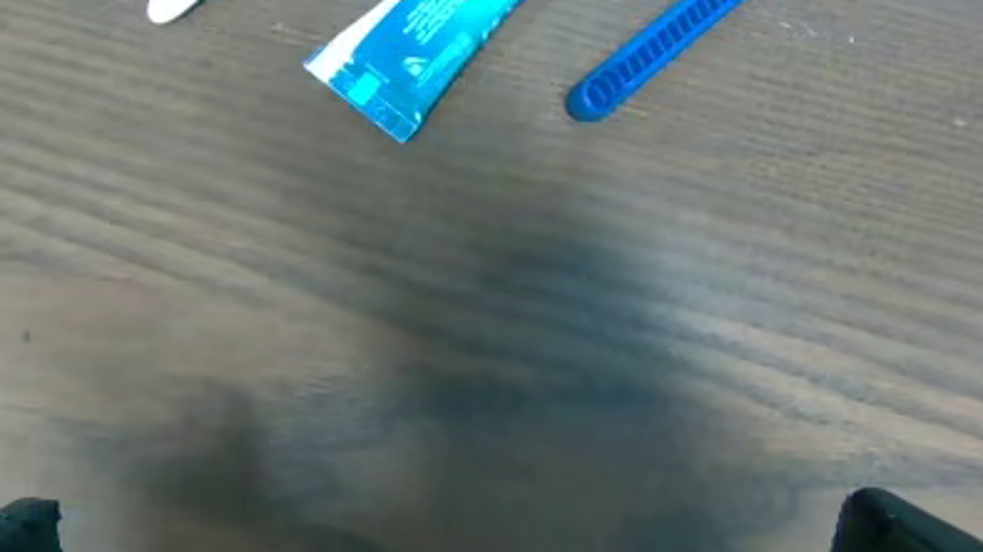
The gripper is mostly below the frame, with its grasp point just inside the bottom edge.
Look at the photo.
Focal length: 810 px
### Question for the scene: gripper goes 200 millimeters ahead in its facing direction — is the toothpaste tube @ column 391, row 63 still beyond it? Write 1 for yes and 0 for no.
0

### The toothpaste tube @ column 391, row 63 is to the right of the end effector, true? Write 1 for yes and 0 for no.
0

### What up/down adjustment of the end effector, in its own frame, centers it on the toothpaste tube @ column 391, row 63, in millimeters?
The up/down move of the end effector in its own frame that lines it up with the toothpaste tube @ column 391, row 63 is 25 millimeters up.

